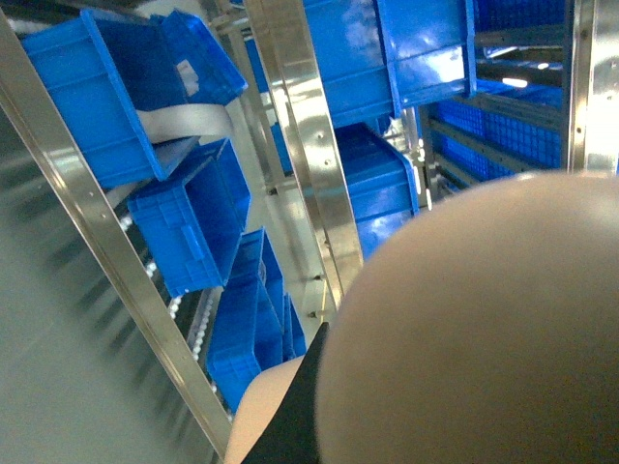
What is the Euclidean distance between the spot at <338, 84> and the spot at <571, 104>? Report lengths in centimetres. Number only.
46
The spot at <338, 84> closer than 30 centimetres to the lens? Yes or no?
No.
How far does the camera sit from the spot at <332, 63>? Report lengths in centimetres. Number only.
74
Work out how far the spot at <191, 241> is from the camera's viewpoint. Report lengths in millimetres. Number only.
1030
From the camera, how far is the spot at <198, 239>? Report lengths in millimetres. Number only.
1031
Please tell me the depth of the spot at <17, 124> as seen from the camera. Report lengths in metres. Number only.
0.77
